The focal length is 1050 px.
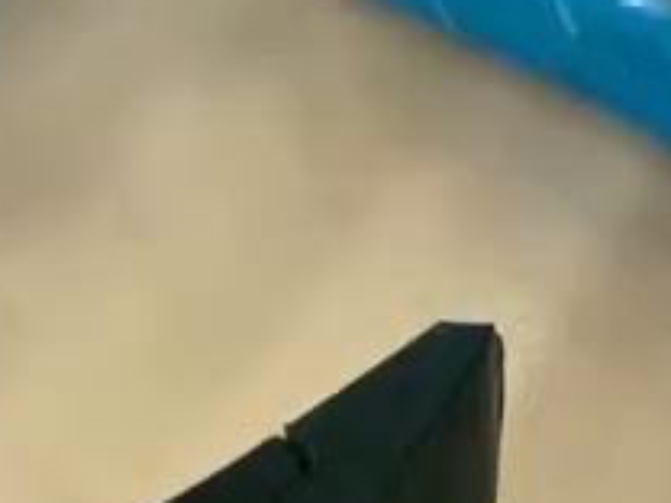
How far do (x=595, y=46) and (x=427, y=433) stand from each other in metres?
0.143

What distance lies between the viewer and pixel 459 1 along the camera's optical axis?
0.736 feet

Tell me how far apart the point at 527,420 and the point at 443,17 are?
3.71 inches

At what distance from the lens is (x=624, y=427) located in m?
0.200

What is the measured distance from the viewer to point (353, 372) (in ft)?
0.710

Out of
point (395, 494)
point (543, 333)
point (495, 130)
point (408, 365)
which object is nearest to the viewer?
point (395, 494)

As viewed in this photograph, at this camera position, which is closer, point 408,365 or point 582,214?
point 408,365

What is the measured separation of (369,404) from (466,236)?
14.6cm

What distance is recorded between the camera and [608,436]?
199mm

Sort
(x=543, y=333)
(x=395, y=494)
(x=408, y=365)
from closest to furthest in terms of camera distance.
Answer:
(x=395, y=494) → (x=408, y=365) → (x=543, y=333)

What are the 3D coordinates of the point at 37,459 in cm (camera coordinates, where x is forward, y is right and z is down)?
(22.0, -5.4, 3.8)

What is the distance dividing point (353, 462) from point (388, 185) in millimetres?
165

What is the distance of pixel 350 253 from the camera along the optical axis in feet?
0.750

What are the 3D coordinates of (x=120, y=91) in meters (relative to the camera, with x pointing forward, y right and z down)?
(0.259, -0.048, -0.037)

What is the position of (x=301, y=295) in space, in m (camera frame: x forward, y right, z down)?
(0.226, -0.006, 0.009)

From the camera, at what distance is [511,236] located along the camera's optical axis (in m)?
0.224

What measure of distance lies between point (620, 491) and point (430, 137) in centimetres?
9.0

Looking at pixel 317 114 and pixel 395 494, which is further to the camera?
pixel 317 114

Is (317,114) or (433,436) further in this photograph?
(317,114)

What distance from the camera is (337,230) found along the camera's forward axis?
0.232m

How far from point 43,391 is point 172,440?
28 millimetres

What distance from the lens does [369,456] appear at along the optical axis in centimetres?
7.4

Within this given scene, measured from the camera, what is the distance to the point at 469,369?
0.291 ft
